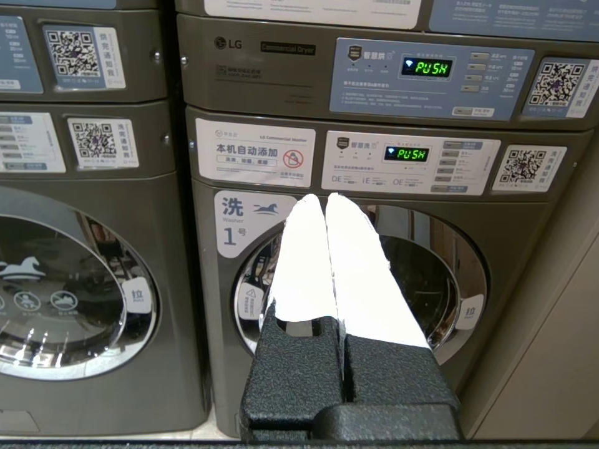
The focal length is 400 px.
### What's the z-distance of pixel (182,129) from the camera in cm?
approx. 68.3 centimeters

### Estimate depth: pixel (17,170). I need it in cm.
approx. 64.4 centimeters

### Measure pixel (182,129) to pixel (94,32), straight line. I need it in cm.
approx. 19.0 centimeters

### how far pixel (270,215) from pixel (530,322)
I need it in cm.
approx. 63.6 centimeters

